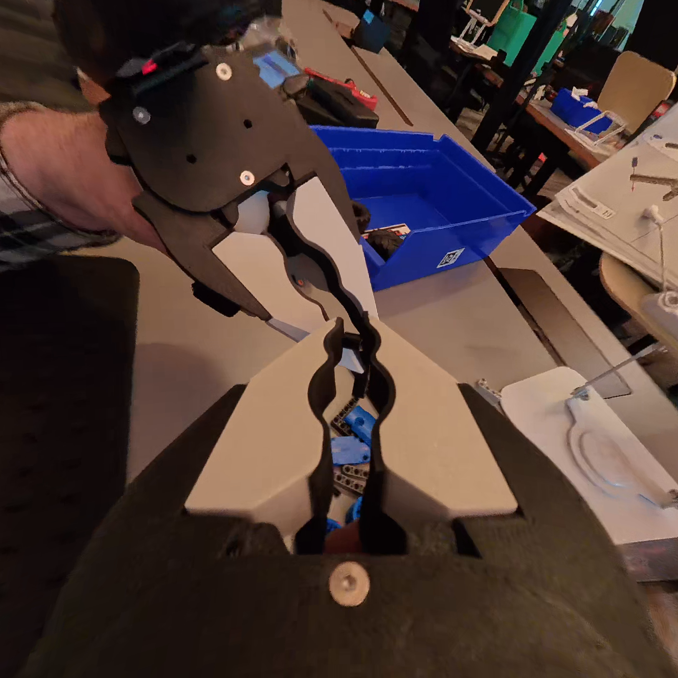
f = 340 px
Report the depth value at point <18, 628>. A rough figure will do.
Approx. 7 inches.
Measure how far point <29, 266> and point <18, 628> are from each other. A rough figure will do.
Approx. 10 inches.
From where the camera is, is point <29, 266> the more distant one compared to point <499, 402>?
Nope.
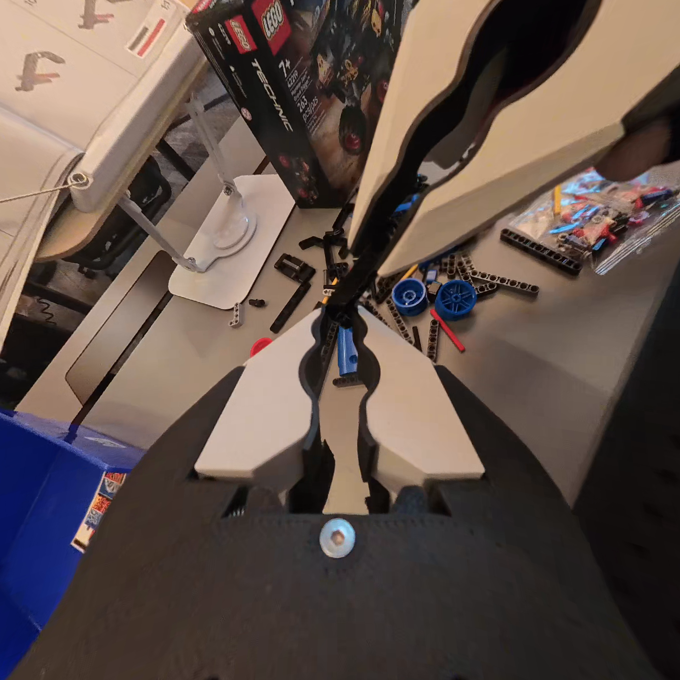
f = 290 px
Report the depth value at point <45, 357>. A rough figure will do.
Approx. 63 inches.
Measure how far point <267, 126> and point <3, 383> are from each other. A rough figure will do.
Approx. 85 inches.
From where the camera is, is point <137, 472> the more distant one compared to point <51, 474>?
Nope.
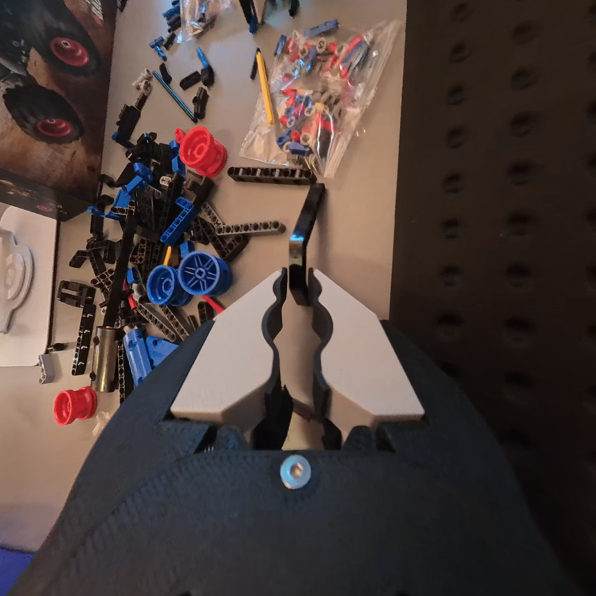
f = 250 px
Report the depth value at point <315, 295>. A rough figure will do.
Approx. 5 inches.
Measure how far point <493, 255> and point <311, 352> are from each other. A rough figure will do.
Approx. 4 inches.
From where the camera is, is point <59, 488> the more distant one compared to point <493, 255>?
Yep.
